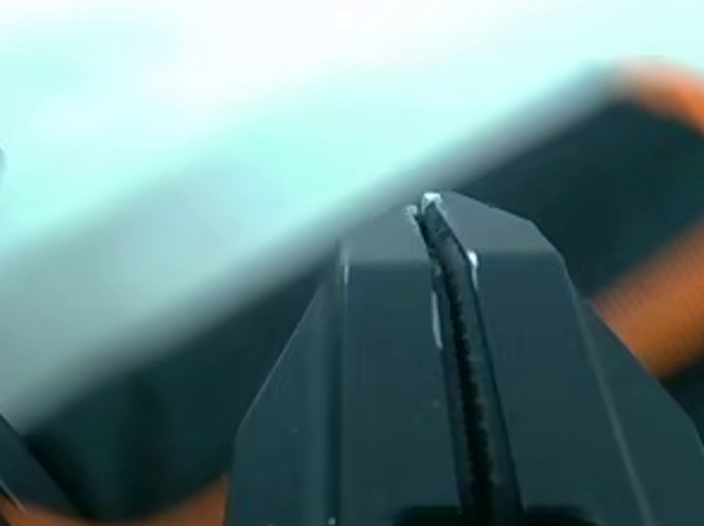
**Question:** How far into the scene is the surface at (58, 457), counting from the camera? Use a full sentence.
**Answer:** From the viewpoint of this photo, the surface at (58, 457) is 6.6 inches away.

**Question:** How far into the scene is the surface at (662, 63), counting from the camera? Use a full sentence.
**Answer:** From the viewpoint of this photo, the surface at (662, 63) is 9.0 inches away.

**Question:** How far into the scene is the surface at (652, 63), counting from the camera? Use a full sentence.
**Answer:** From the viewpoint of this photo, the surface at (652, 63) is 9.0 inches away.

